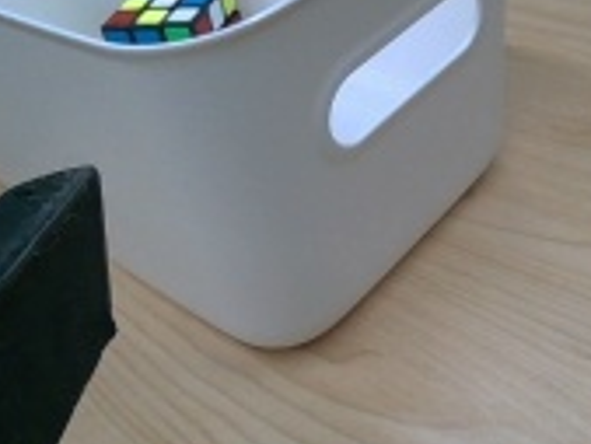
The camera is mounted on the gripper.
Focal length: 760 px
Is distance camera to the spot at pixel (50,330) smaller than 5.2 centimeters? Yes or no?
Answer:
No
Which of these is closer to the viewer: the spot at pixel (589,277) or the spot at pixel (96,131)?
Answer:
Going with the spot at pixel (96,131).
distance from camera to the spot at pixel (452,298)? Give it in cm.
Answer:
About 31.0 centimeters.
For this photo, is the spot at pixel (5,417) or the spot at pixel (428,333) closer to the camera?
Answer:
Should be the spot at pixel (5,417).
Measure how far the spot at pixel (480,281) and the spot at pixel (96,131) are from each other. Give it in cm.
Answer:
Best guess: 16.4 centimeters.
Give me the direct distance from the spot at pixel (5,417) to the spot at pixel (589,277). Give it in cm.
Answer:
That's roughly 27.4 centimeters.
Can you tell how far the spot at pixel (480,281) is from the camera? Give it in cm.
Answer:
About 31.3 centimeters from the camera.
